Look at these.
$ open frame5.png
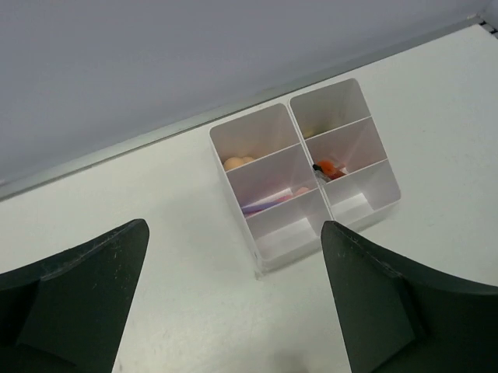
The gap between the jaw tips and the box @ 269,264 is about 22.0 centimeters.
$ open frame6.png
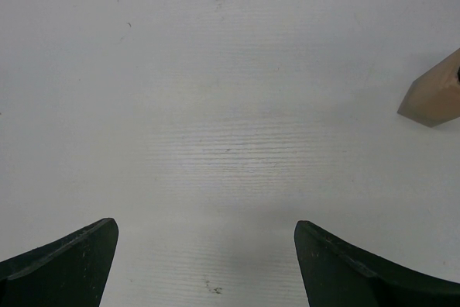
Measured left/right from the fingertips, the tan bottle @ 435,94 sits 15.6 centimeters to the right.
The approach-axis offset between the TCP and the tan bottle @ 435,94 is 10.1 centimeters.
